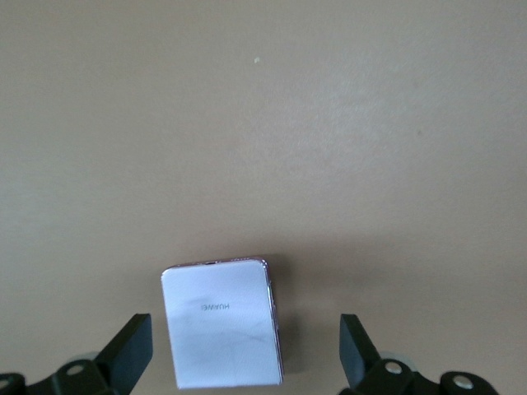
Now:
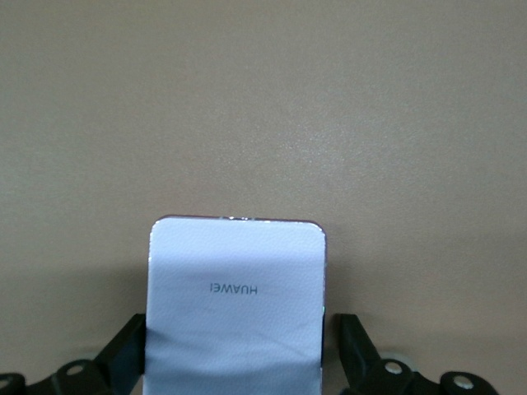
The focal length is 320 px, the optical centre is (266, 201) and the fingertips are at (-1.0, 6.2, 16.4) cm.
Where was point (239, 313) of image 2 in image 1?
[221, 321]
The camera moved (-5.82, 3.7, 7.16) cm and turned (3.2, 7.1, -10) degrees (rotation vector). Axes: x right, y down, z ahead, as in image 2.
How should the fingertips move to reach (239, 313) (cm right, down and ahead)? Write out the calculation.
Match in image 1: (221, 321)
Lens distortion: small
Corrected for the turn = (221, 321) rotated by (-3.2, -7.1, 10) degrees = (155, 332)
Parallax in x = 155 - 239 = -84 px
Pixels from centre = 155 - 266 = -111 px
Depth = (focal length * move right - pixels from centre * move ahead) / parallax = (320 * (-5.82) - (-111) * 7.16) / (-84) = (-1862.4 - (-794.76)) / (-84) = -1067.64 / (-84) = 12.7 cm
Right of the camera = (x - centre x) * depth / focal length = (239 - 266) * 12.7 / 320 = -1.1 cm
Down from the camera = (y - centre y) * depth / focal length = (313 - 201) * 12.7 / 320 = 4.4 cm
From the fingertips = (right, down, depth) - fingertips = (-1.1, 4.4, 12.7) - (-1.0, 6.2, 16.4) = (-0.1, -1.8, -3.7) cm
Is that point where the fingertips would close? no
